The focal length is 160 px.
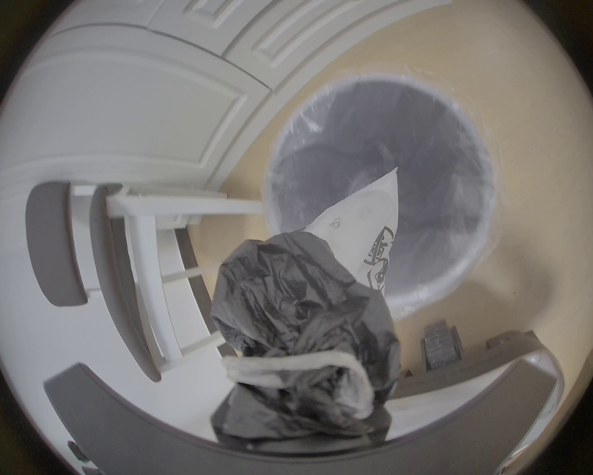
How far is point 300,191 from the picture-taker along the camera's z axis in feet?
0.70

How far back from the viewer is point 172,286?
0.79 meters

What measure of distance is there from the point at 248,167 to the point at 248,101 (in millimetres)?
240

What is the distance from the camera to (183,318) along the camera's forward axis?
2.432ft

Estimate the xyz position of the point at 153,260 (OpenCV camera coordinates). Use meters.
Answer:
(-0.214, 0.035, 0.189)

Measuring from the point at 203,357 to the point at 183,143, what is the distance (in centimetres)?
98.6

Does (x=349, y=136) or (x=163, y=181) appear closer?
(x=349, y=136)

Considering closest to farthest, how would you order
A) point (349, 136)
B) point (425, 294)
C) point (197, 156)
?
point (425, 294), point (349, 136), point (197, 156)

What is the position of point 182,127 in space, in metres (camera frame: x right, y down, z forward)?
(-0.317, -0.308, 0.332)

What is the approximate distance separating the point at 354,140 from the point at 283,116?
1.312 feet

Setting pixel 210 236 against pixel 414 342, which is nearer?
pixel 414 342

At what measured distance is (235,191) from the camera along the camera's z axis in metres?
0.62

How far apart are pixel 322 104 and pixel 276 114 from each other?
43.8cm

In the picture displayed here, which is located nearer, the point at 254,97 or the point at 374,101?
the point at 374,101

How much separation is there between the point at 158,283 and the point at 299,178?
26.9cm

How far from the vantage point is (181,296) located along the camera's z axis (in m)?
0.79

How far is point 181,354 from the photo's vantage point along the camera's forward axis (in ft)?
0.82

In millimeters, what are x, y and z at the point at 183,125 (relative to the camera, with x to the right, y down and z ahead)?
(-312, -311, 328)

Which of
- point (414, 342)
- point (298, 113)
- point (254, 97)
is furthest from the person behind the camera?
point (254, 97)

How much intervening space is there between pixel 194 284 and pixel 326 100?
3.568 feet

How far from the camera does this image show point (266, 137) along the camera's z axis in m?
0.50

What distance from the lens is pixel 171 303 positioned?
28.91 inches

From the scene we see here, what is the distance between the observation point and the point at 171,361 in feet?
0.75
